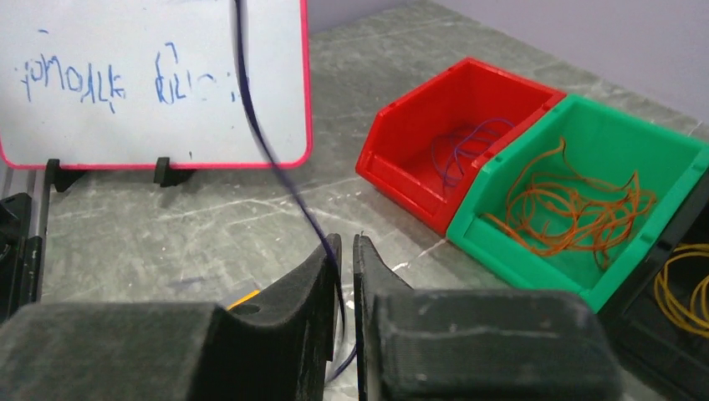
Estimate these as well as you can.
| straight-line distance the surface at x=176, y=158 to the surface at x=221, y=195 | 2.5 inches |
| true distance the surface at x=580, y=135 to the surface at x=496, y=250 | 6.2 inches |
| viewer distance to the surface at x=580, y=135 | 13.6 inches |
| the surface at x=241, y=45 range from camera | 14.5 inches |
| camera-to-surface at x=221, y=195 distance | 16.4 inches |
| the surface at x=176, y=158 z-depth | 16.1 inches |
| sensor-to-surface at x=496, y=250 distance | 11.2 inches |
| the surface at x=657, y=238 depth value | 9.3 inches |
